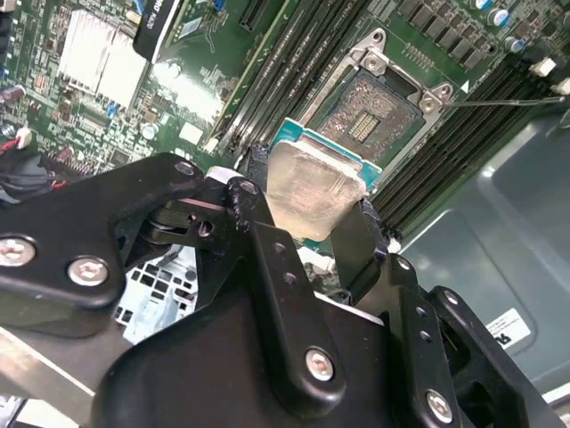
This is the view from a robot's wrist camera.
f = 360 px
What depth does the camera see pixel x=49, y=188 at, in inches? 9.9 inches.
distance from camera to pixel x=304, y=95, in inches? 8.8 inches.
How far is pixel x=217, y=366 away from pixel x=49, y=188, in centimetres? 25.0 centimetres.
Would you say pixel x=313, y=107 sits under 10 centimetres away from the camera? Nope.
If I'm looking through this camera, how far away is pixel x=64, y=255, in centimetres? 6.0 centimetres.
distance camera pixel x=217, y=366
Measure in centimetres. 6.0 centimetres.
